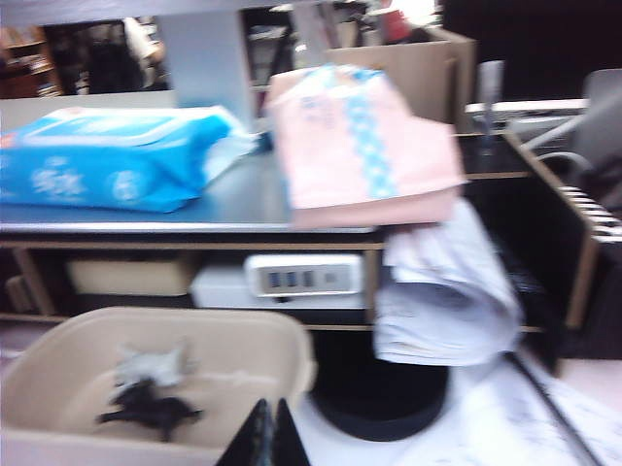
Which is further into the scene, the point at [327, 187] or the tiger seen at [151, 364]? tiger seen at [151, 364]
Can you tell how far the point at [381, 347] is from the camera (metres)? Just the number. 0.278
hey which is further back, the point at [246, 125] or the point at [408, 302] point at [246, 125]
